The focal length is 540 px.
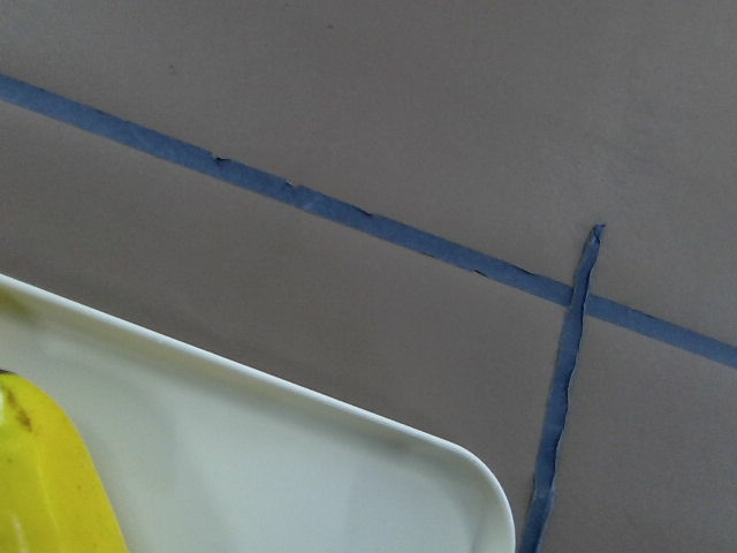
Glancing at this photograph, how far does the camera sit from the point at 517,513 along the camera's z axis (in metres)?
0.209

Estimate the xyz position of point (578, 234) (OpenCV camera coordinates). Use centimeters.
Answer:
(9.5, -2.1, 24.3)

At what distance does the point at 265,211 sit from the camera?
214 mm

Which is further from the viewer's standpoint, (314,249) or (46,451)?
(314,249)

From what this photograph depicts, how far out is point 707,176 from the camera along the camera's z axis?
0.876 ft

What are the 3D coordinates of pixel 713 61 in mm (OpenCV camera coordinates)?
(185, -117, 286)

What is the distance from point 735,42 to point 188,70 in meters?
0.289

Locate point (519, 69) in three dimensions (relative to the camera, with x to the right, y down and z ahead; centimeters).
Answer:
(7.2, -10.0, 25.6)

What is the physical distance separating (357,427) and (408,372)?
30 millimetres

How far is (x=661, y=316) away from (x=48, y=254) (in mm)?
255

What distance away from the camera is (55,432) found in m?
0.158

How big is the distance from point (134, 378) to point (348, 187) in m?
0.110

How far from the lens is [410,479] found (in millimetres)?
201

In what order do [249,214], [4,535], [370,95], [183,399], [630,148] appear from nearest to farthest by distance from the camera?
[4,535]
[183,399]
[249,214]
[370,95]
[630,148]

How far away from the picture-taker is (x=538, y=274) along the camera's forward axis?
0.234 metres

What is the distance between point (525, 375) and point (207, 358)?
12.7 centimetres

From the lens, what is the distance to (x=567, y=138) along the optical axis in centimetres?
25.3

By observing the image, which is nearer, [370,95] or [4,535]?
[4,535]

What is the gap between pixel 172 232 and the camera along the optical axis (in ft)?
0.670

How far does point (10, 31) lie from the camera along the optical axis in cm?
20.8

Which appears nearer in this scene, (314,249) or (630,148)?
(314,249)

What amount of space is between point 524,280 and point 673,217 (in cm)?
8.8

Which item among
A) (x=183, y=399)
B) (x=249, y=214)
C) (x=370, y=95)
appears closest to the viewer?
(x=183, y=399)
